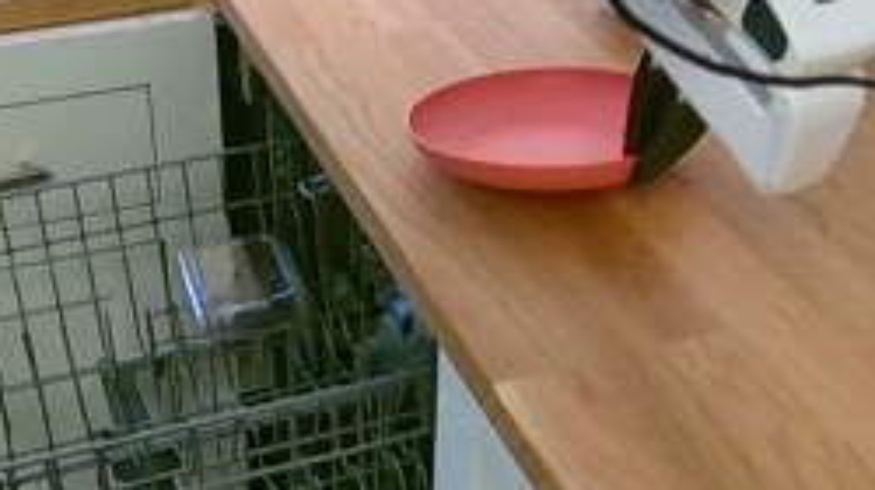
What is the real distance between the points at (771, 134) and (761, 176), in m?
0.026
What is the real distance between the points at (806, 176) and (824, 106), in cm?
4.6
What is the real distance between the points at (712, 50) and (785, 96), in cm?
6.6
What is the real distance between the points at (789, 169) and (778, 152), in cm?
1.2
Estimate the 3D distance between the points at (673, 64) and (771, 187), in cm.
9.4
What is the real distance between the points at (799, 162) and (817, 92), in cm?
4.0
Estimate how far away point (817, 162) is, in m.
0.686
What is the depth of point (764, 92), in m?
0.684
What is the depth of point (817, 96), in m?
0.655
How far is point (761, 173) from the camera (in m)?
0.697
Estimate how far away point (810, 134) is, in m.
0.666
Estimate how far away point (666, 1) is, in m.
0.735
